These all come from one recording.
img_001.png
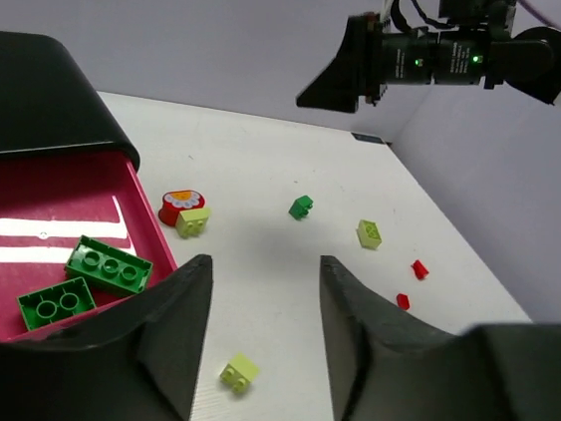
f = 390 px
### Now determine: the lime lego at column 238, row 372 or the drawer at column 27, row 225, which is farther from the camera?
lime lego

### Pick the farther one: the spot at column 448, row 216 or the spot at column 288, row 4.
spot at column 448, row 216

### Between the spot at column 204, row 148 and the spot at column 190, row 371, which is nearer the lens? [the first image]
spot at column 190, row 371

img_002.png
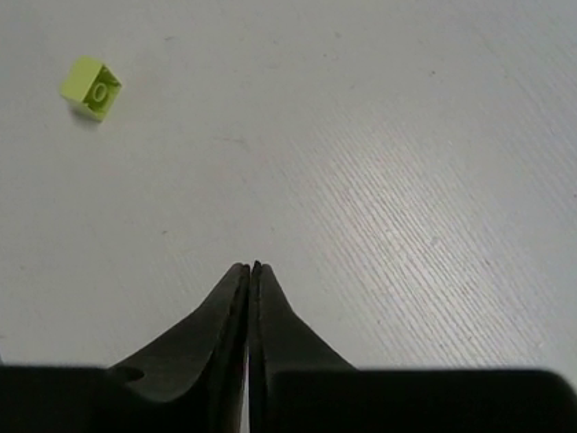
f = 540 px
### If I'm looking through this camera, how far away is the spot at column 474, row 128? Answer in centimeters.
34.8

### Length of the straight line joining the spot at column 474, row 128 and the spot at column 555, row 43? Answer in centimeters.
8.1

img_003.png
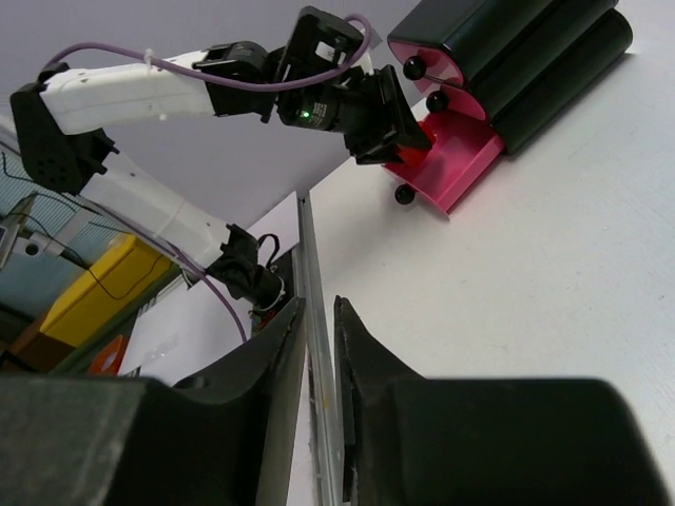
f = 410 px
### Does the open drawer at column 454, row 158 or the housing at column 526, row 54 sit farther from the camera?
open drawer

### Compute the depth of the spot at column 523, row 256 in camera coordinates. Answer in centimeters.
44.9

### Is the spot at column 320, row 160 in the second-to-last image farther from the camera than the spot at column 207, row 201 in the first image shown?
No.

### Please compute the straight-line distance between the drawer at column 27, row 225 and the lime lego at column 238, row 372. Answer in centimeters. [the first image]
24.8

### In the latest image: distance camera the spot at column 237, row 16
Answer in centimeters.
70.6

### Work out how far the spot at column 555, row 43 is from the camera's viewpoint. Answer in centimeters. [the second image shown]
35.6

